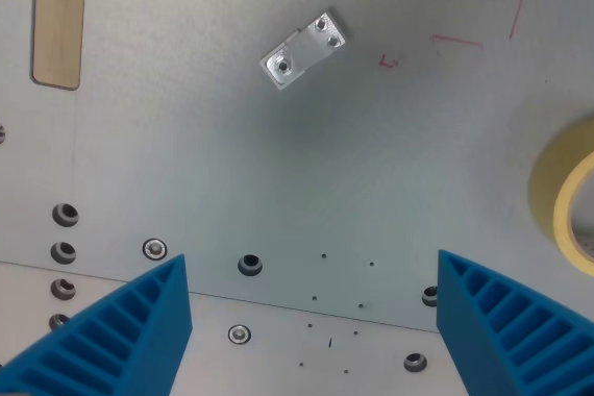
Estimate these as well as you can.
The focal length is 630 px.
- Would cropping away the left half of this picture keep the wooden strip in view? Format: JSON
- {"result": "no"}
- Which half of the photo could be discarded by mistake without losing the wooden strip, right or left? Format: JSON
- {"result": "right"}
